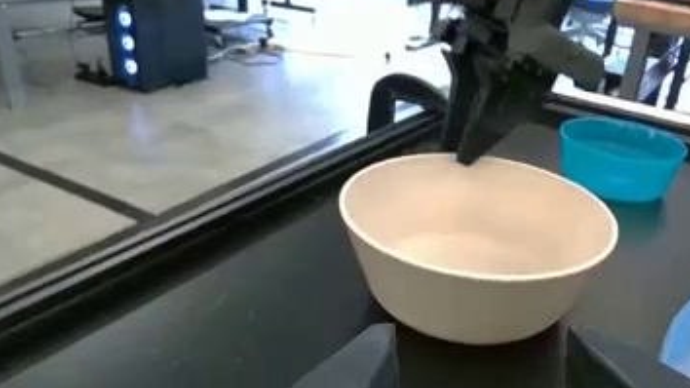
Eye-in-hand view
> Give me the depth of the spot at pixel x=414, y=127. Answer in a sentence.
The depth of the spot at pixel x=414, y=127 is 0.663 m.
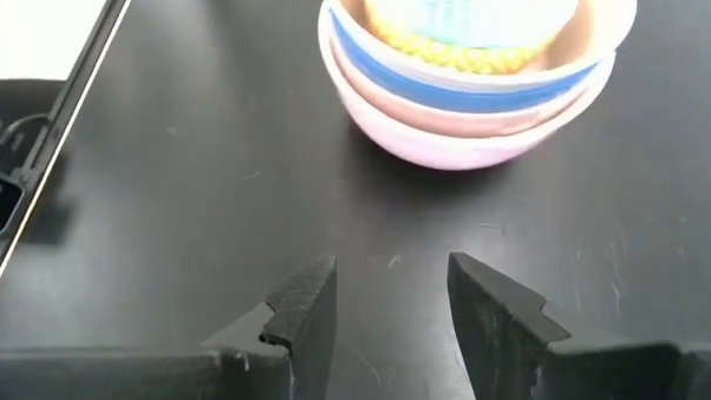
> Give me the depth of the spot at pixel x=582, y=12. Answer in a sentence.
The depth of the spot at pixel x=582, y=12 is 0.240 m.
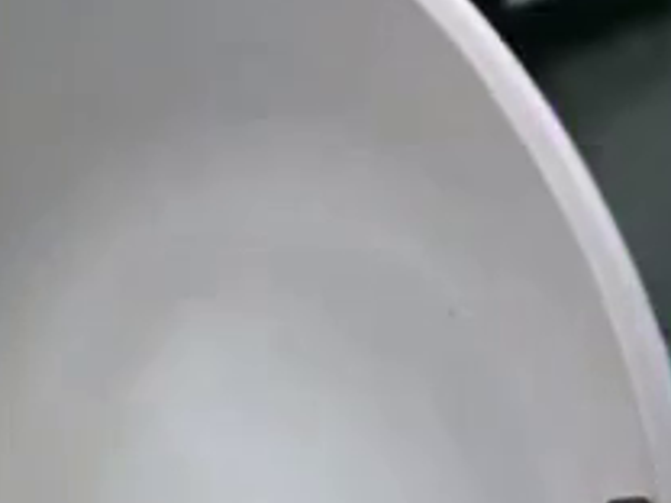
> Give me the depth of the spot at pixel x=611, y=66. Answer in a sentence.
The depth of the spot at pixel x=611, y=66 is 0.437 m.
